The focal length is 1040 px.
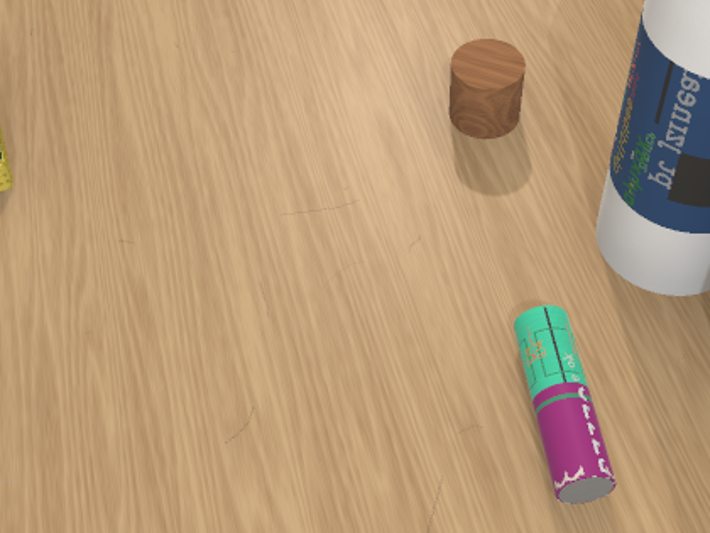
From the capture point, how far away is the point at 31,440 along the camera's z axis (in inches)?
15.27

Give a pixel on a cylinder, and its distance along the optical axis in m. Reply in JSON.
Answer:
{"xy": [486, 88], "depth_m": 0.444}

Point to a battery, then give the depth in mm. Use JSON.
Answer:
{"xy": [563, 406], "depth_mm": 362}

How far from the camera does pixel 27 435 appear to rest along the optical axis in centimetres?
38.9

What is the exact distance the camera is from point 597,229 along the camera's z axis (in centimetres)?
43.0

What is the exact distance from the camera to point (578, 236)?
43.3 centimetres

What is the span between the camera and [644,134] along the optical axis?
360 mm

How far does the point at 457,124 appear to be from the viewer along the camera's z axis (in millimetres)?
471
